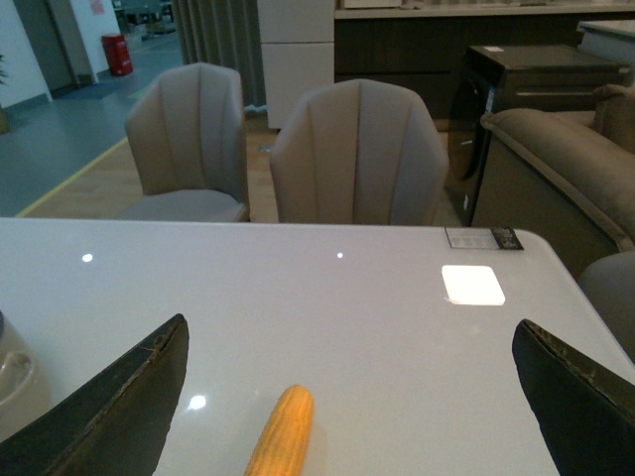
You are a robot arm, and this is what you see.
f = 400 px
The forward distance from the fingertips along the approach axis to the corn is 16 cm.
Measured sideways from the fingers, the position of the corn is 4 cm left.
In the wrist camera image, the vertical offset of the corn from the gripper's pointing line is 27 cm down.
